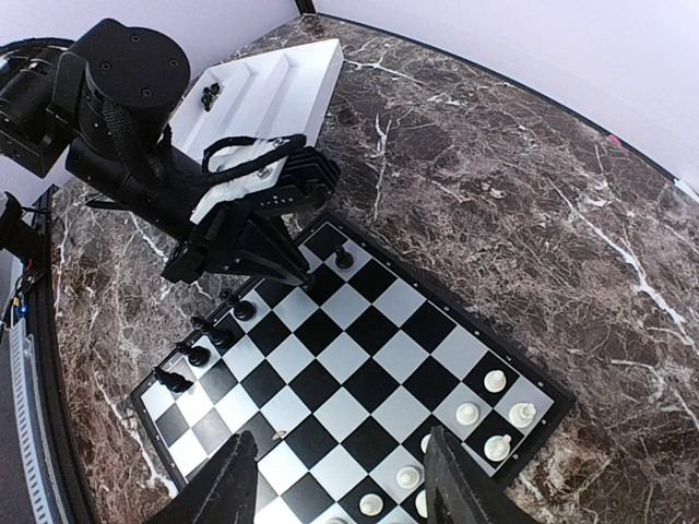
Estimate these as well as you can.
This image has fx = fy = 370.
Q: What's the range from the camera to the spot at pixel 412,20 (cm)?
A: roughly 53.2 cm
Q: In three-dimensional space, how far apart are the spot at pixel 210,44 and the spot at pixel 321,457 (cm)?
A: roughly 81.3 cm
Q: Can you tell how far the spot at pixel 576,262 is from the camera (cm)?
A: roughly 28.7 cm
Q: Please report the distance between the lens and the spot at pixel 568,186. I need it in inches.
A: roughly 12.8 in
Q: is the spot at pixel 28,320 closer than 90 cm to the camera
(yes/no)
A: yes
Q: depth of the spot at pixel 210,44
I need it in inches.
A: roughly 27.4 in
